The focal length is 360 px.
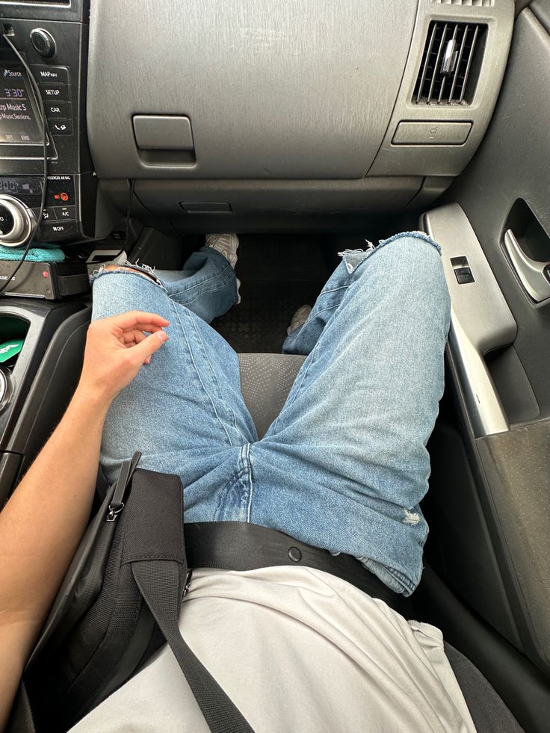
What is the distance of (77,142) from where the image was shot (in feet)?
2.14

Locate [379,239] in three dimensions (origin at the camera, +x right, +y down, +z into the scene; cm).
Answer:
(33, -41, 115)

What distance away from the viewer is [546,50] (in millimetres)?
572

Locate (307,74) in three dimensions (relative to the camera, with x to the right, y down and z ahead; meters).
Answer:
(0.05, -0.49, 0.61)

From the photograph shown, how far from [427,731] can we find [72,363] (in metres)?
0.65

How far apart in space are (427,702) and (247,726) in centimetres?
22

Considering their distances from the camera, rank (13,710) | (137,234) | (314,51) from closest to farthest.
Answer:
1. (13,710)
2. (314,51)
3. (137,234)

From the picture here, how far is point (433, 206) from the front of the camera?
3.01 feet

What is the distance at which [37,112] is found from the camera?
0.62 metres

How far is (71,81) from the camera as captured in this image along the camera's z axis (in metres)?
0.61

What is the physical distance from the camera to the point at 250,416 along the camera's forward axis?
69cm

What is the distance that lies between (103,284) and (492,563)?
765 mm

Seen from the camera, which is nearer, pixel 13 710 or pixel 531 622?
pixel 13 710

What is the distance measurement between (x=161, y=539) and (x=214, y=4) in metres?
0.78

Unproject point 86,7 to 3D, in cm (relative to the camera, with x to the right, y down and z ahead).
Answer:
(-30, -57, 58)

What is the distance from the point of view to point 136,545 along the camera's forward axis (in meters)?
0.40

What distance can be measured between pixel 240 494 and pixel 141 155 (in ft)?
2.17

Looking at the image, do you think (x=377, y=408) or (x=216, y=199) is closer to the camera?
(x=377, y=408)

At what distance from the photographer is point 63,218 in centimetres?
67

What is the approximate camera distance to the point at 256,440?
0.67 metres

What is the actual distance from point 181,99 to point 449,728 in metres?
0.94

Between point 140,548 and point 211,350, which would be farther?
point 211,350

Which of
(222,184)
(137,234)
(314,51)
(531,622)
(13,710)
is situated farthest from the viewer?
(137,234)
